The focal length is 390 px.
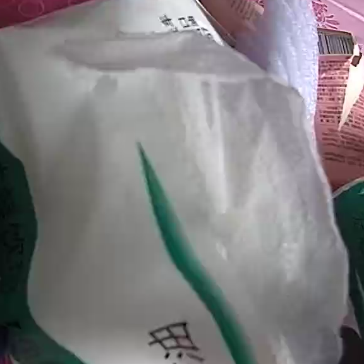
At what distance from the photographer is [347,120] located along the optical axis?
0.193m

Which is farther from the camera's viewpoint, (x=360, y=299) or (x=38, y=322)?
(x=360, y=299)

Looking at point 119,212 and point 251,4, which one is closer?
point 119,212

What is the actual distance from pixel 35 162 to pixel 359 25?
30.1 centimetres

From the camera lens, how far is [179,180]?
0.079 meters

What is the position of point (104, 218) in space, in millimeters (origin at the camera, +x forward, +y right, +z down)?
(76, -15, 7)

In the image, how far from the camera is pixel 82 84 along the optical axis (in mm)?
82

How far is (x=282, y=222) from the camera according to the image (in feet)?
0.268

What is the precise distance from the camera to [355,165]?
7.37 inches

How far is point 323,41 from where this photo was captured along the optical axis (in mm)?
202

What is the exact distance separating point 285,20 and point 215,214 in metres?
0.118

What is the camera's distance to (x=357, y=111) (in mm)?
198

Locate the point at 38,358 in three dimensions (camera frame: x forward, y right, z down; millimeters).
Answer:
(77, -32, 40)

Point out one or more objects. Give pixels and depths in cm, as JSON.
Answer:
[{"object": "pink printed carton", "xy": [347, 99], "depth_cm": 19.3}, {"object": "white ribbed foam sleeve", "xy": [291, 36], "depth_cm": 15.6}]

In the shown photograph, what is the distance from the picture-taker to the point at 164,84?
0.271 feet

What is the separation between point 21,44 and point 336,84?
0.164 metres

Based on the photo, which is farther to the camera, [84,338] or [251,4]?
[251,4]
